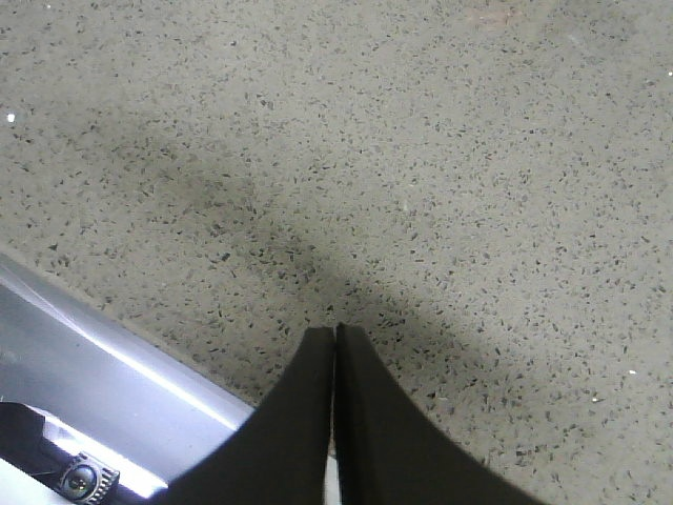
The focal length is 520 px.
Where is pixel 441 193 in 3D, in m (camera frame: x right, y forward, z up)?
(0.050, 0.241, 0.022)

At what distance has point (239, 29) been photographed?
26.5 cm

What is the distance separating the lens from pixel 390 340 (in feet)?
0.68

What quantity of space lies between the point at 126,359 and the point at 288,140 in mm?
117

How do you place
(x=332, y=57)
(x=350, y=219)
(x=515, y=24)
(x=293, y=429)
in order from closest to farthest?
1. (x=293, y=429)
2. (x=350, y=219)
3. (x=332, y=57)
4. (x=515, y=24)

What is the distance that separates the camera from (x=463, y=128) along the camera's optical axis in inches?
10.17

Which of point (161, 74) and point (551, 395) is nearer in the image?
point (551, 395)

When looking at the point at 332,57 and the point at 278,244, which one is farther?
the point at 332,57

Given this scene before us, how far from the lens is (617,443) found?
0.20 metres

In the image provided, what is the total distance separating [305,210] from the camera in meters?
0.23

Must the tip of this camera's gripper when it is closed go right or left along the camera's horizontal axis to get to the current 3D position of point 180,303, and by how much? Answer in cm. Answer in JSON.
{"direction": "left", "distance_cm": 6.3}

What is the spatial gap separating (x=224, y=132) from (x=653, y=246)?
20.6 centimetres

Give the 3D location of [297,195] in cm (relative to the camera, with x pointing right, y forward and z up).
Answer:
(-1.6, 23.0, 2.0)

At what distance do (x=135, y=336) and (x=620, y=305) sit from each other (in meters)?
0.20

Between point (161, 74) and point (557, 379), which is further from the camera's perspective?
point (161, 74)

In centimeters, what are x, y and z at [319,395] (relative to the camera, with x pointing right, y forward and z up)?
(-0.2, 8.4, -2.5)

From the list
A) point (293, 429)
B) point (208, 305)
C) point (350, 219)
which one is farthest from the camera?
point (350, 219)

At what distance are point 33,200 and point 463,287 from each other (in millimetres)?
182

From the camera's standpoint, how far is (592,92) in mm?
280

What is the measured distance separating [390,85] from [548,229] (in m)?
0.10

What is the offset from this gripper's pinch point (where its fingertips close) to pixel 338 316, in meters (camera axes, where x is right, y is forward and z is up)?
(-0.001, 0.094, 0.001)

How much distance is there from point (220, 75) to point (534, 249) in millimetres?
169

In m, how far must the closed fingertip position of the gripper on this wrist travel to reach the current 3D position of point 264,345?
0.09

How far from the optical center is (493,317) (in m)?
0.22

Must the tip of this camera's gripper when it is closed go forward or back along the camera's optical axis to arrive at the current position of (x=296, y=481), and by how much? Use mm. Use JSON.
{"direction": "back", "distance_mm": 57}

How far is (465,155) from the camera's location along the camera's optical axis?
0.825 ft

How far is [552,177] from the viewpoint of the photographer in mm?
253
